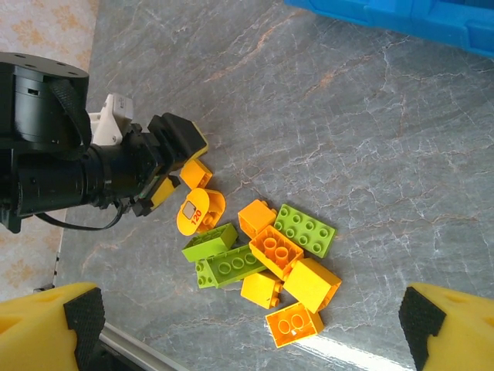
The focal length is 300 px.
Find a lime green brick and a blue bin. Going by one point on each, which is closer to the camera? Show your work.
Lime green brick: pixel (232, 266), depth ≈ 32.0 cm
Blue bin: pixel (461, 23), depth ≈ 21.3 cm
Comparison: 21.3 < 32.0
Closer: blue bin
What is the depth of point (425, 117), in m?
0.27
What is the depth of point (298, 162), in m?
0.33
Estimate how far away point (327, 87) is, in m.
0.33
